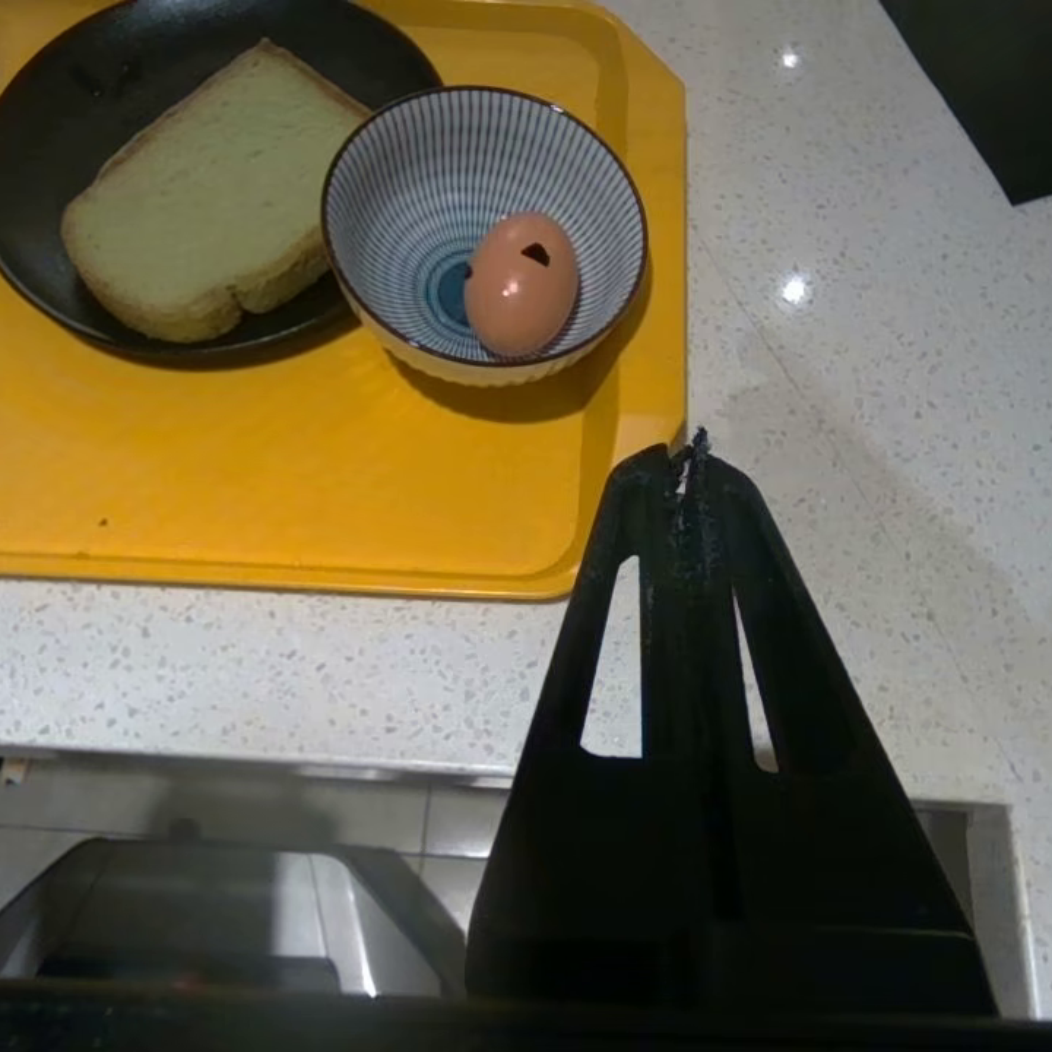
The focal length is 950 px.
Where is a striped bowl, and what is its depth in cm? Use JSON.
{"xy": [468, 155], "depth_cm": 35.8}
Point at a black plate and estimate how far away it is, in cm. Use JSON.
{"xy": [97, 85], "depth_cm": 42.0}
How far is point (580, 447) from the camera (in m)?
0.380
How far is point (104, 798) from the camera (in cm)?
114.0
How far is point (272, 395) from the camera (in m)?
0.380
